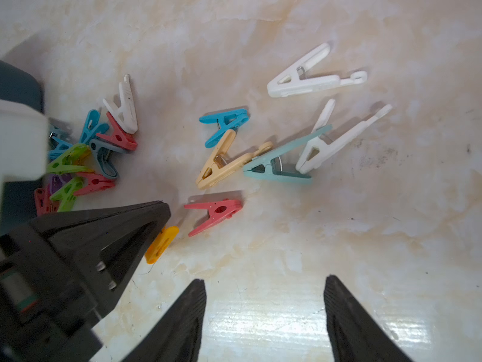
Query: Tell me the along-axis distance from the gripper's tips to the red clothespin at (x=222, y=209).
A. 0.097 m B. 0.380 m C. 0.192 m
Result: A
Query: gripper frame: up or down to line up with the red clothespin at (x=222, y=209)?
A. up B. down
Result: B
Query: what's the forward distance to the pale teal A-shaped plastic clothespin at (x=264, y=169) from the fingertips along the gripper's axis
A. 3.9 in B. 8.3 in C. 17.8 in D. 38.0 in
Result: A
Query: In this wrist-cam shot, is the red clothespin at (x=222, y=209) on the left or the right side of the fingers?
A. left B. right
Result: A
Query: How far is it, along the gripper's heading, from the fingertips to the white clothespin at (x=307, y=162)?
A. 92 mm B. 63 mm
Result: A
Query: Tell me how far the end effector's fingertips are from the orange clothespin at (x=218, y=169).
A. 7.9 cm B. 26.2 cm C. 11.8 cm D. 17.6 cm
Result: C
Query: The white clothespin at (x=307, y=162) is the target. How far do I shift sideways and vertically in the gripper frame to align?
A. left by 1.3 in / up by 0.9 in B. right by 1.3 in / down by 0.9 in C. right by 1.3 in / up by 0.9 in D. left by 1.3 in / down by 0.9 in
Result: C
